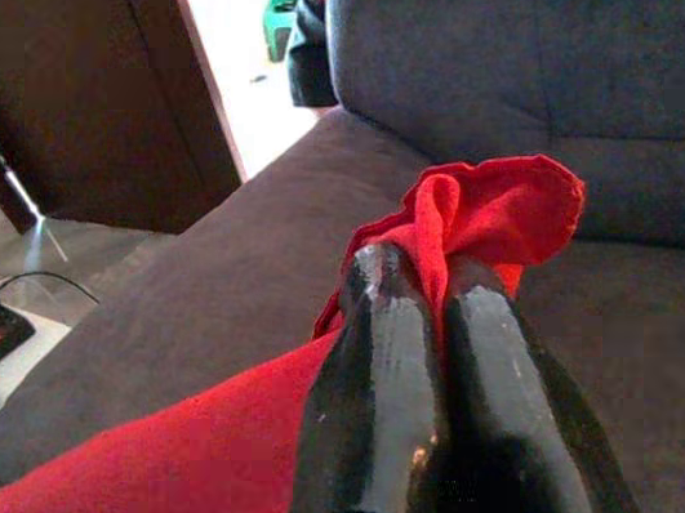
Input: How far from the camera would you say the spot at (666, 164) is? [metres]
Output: around 0.540 m
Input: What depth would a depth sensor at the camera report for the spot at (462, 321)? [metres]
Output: around 0.068 m
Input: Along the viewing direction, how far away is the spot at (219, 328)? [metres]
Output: around 0.421 m
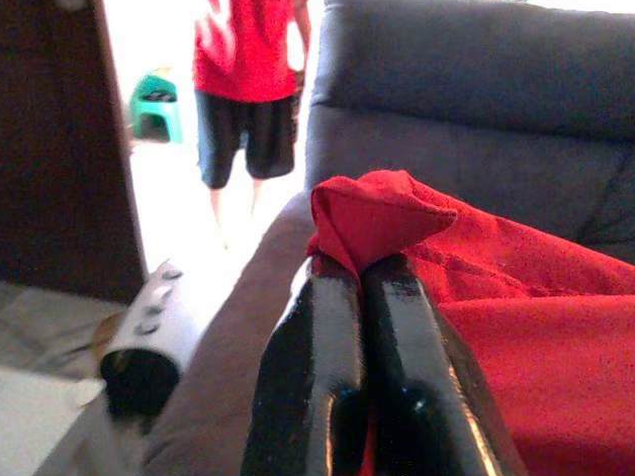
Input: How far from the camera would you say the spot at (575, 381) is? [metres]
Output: around 0.089 m
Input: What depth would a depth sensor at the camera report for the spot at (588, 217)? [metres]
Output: around 0.770 m
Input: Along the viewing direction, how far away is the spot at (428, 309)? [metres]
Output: around 0.068 m
